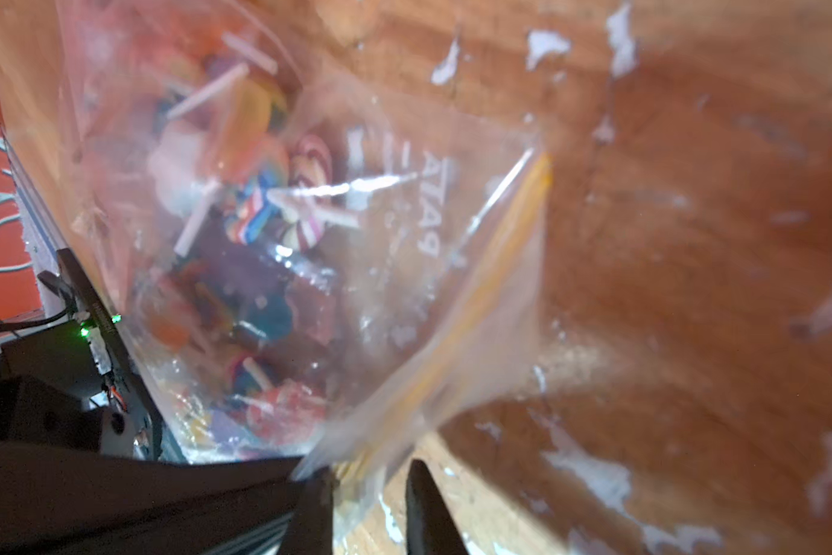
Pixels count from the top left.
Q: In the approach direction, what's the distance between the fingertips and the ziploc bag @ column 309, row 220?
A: The fingertips would draw level with the ziploc bag @ column 309, row 220 after a forward move of 1.5 inches.
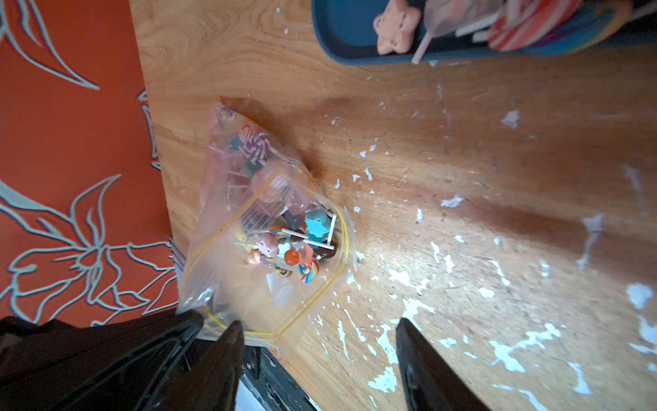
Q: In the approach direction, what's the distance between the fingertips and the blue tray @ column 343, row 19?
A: The fingertips would draw level with the blue tray @ column 343, row 19 after a forward move of 4.6 inches.
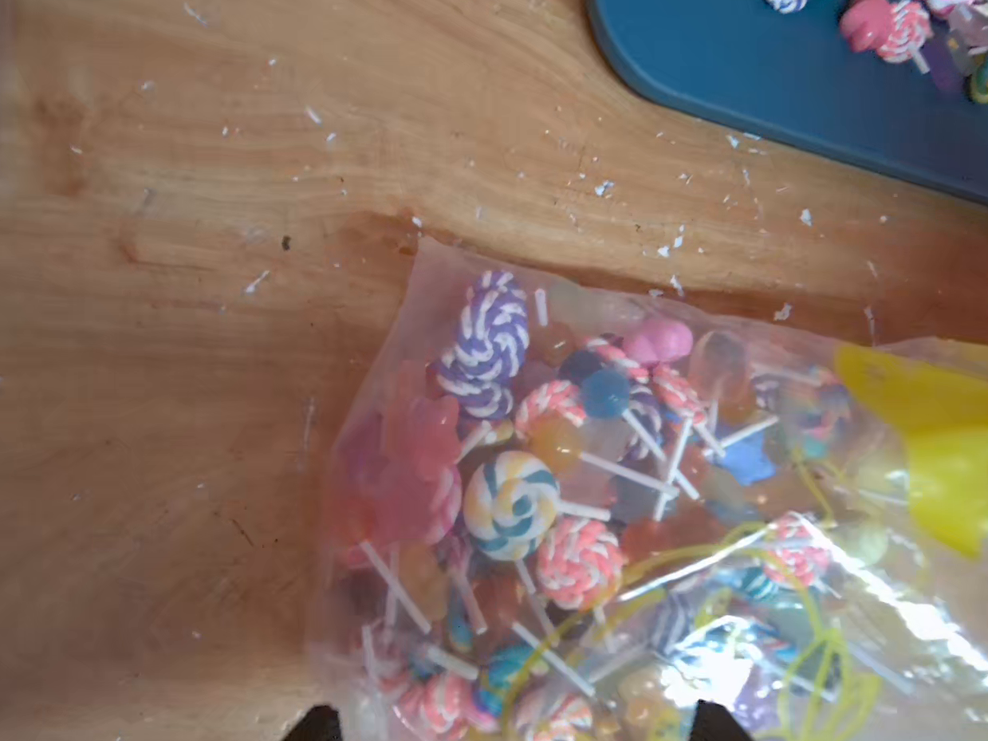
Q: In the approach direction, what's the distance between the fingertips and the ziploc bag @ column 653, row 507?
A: The fingertips would draw level with the ziploc bag @ column 653, row 507 after a forward move of 2.3 inches.
